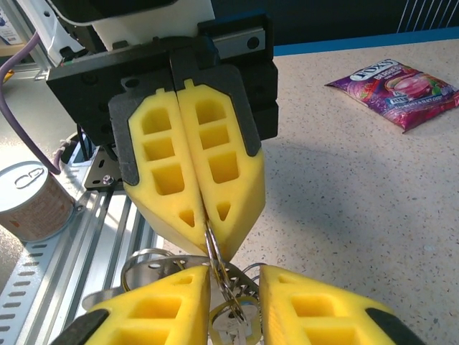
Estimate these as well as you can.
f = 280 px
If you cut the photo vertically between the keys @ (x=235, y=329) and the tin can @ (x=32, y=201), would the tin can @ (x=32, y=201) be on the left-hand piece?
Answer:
yes
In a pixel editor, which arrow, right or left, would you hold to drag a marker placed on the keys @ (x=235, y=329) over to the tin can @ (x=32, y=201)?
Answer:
left
